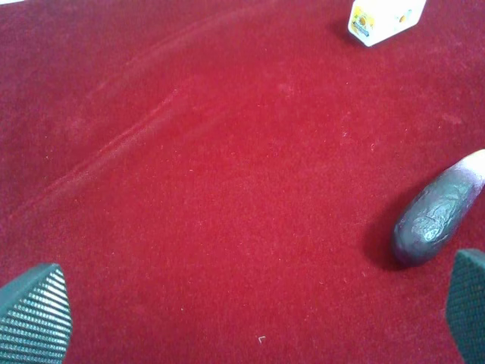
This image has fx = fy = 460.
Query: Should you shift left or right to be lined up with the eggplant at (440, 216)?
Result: right
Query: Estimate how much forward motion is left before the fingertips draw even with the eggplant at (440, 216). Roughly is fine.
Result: 23 centimetres
